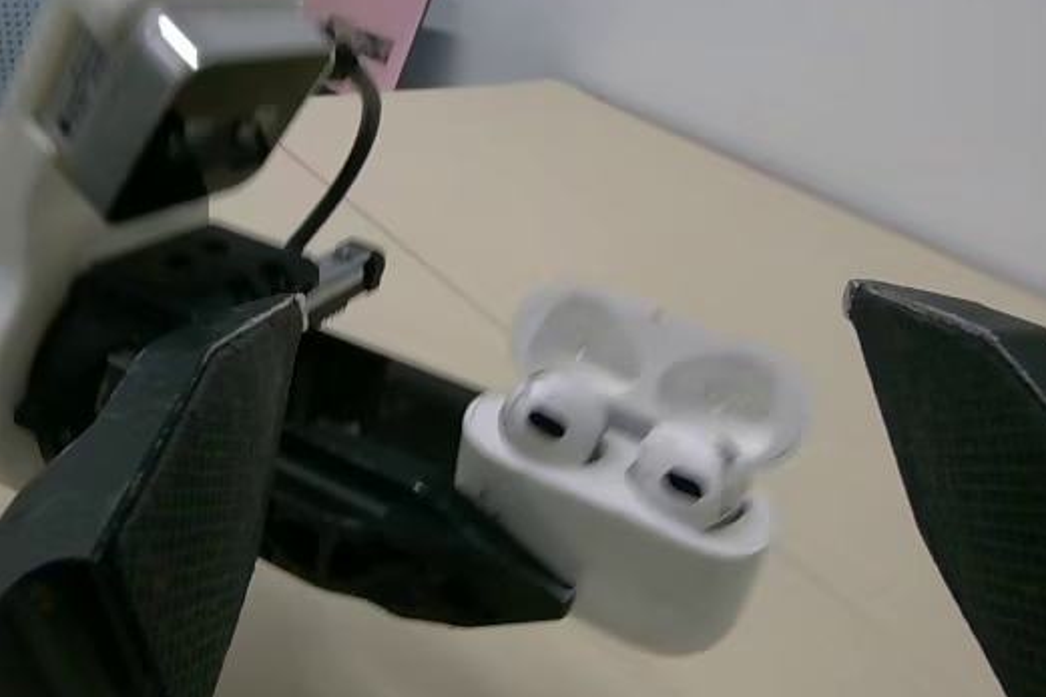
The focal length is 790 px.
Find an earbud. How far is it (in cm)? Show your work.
Position in the image: (687, 473)
Edge pixels: (639, 452), (743, 499)
Span in the image = sqrt((743 - 639)^2 + (499 - 452)^2) = 114 px
Real span ≈ 1.6 cm
Depth = focal length * real span / span in the image = 790 * 1.6 / 114 = 11.1 cm
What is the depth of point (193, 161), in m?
0.14
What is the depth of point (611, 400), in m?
0.13
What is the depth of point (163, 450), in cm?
6.5
